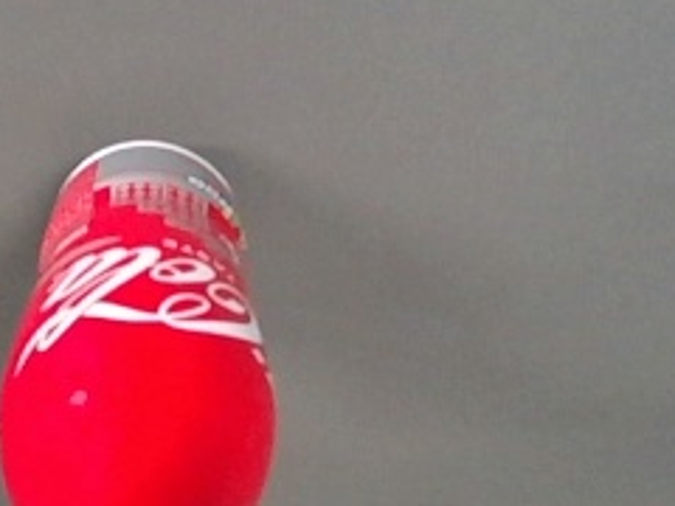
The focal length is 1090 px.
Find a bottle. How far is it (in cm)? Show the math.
Pixel: (136, 417)
Opposite edges: (7, 483), (265, 483)
Size in the image = 265 − 7 = 258 px
Actual size ≈ 4.1 cm
Distance from the camera = focal length × actual size ÷ size in the image = 1090 × 4.1 ÷ 258 = 17.3 cm
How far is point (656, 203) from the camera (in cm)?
31.0
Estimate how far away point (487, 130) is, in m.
0.30
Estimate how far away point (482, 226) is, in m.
0.31
